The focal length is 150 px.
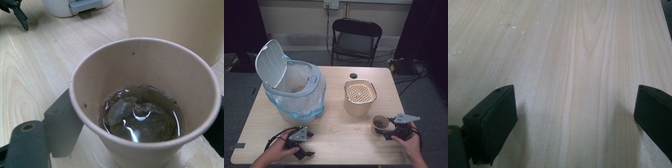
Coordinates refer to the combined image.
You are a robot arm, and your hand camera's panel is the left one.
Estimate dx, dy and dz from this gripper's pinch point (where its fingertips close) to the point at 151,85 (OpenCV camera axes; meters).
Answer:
(0.010, -0.005, -0.006)

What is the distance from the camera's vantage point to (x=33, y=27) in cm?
33.0

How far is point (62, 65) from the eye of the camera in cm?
22.8

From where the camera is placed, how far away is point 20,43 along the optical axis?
11.40 inches

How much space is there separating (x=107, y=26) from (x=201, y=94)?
0.837ft

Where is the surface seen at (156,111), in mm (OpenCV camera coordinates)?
(28, 17, 92)

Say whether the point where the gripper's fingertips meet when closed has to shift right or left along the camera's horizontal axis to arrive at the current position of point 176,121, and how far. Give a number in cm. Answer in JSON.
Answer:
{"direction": "right", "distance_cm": 2.1}

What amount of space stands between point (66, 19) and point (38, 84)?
192mm

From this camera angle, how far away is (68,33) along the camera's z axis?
0.294 meters

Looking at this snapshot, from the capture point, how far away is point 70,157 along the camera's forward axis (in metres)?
0.135

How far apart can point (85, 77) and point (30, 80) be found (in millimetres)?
165

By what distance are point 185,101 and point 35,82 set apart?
19.1cm

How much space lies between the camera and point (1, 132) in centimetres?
16.4

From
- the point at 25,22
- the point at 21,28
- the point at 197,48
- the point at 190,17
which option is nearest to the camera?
the point at 190,17

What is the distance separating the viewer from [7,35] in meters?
0.320

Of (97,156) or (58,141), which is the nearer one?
(58,141)

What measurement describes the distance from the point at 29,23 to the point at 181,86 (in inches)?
14.44

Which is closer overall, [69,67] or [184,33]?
[184,33]

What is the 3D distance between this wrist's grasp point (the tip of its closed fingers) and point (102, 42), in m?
0.166

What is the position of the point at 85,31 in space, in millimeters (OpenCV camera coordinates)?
(-49, -100, 292)

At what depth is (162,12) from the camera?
139mm

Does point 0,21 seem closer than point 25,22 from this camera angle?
No

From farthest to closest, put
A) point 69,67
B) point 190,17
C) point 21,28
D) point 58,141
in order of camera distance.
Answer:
point 21,28 > point 69,67 > point 190,17 > point 58,141

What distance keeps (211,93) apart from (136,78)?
4.8cm

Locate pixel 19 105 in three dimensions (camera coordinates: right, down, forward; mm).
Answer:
(-108, 25, 186)

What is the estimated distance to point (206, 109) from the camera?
6.3 centimetres

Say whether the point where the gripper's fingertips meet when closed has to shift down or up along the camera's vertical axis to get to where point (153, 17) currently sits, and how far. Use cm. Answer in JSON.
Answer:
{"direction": "up", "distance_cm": 7.3}
